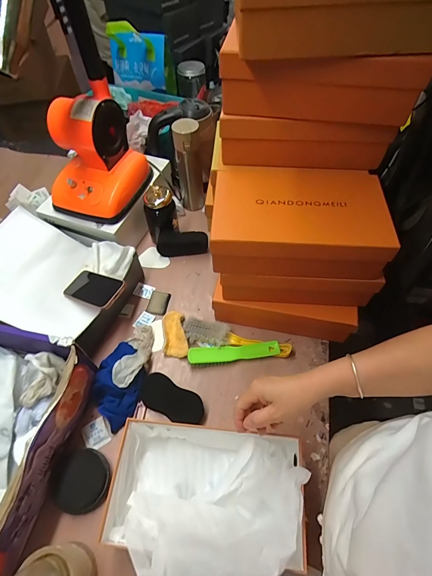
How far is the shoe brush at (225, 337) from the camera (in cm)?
67.0
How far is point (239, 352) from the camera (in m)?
0.641
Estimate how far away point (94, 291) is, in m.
0.658
